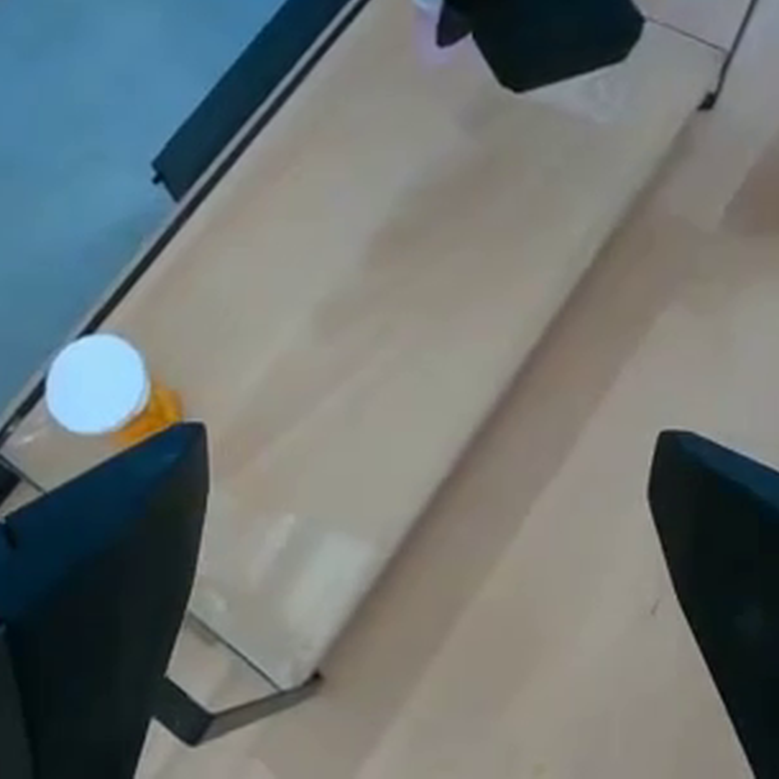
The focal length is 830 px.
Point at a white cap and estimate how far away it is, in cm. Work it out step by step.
Pixel: (98, 384)
Endpoints: (58, 423), (134, 348)
Apparent size = sqrt((134 - 58)^2 + (423 - 348)^2) = 107 px
Physical size: about 4.7 cm
Distance from the camera = focal length * physical size / apparent size = 830 * 4.7 / 107 = 36.5 cm
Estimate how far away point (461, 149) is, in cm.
45.7
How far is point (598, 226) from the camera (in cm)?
43.1
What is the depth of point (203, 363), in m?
0.436
